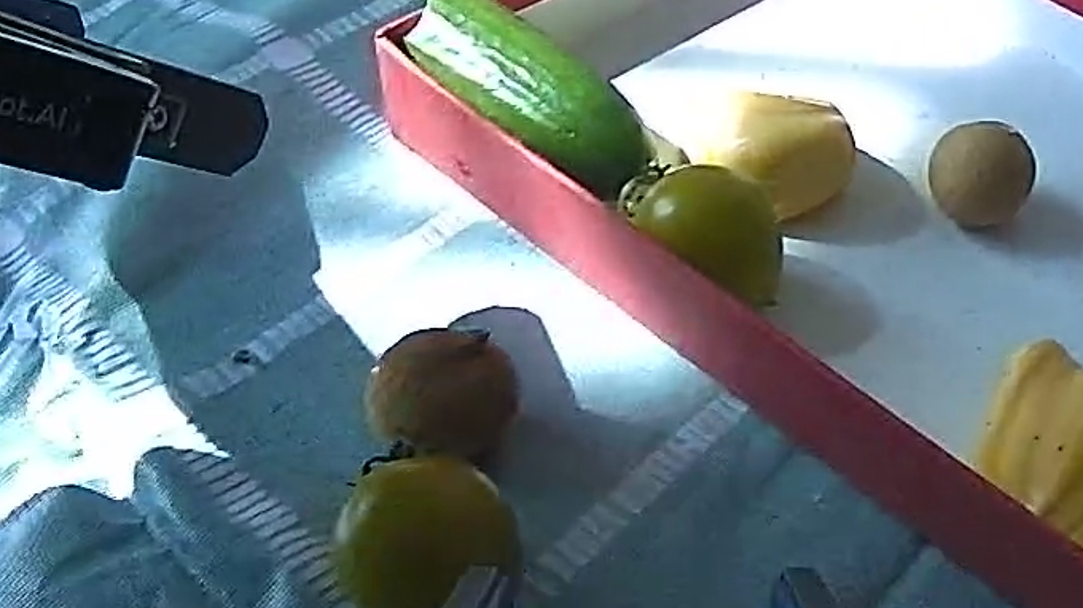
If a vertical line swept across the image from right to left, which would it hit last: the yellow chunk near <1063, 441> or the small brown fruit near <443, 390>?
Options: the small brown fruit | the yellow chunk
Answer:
the small brown fruit
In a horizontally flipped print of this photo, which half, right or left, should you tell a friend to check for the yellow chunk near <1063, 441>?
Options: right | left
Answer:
left
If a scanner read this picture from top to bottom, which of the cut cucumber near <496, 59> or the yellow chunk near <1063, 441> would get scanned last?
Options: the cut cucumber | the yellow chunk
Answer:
the yellow chunk
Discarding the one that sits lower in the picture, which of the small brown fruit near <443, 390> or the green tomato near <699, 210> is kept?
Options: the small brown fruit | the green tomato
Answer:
the green tomato
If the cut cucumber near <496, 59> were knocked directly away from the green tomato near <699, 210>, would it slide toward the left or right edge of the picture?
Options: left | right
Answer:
left
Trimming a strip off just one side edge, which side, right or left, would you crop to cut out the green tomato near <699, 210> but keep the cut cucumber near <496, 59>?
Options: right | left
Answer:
right
